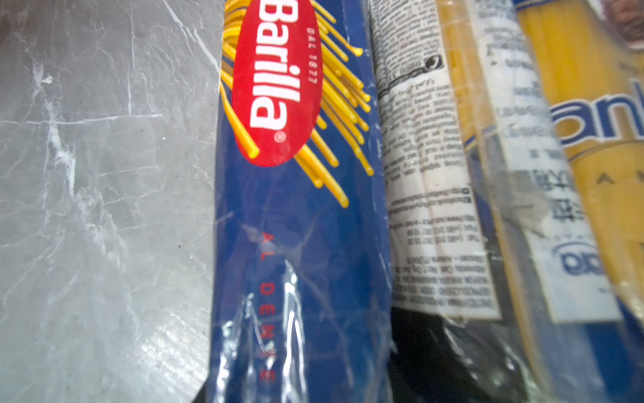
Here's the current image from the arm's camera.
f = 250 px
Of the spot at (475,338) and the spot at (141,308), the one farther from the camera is the spot at (141,308).
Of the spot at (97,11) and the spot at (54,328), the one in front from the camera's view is the spot at (54,328).
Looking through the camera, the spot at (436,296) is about 8.0 cm away.
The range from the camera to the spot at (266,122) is 7.5 cm.
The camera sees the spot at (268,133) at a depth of 7.4 cm.
